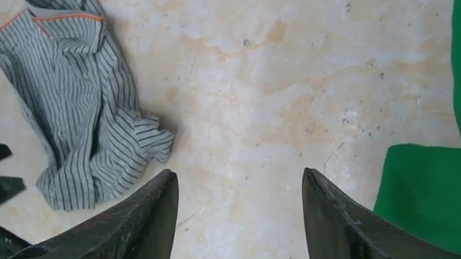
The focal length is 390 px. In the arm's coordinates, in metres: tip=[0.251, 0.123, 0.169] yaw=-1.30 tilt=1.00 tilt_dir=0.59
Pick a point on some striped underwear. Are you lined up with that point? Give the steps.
Striped underwear: pixel (54, 48)
Going straight down, the gripper lands at: (335, 161)
Error right in the picture ≈ -0.299 m
Error up in the picture ≈ 0.115 m
Picture right, in the arm's axes = (cos(yaw), sin(yaw)) = (cos(-1.30), sin(-1.30)) = (0.267, -0.964)
Picture up, in the arm's axes = (-sin(yaw), cos(yaw)) = (0.964, 0.267)
Move = error right · picture right + error up · picture up = -0.299 · (0.267, -0.964) + 0.115 · (0.964, 0.267) = (0.031, 0.319) m
Goal = tip + move = (0.251, 0.123) + (0.031, 0.319) = (0.282, 0.442) m
Distance to move = √(0.031² + 0.319²) = 0.321 m
Lined up (within 0.02 m)? 0.321 ≥ 0.02, so no
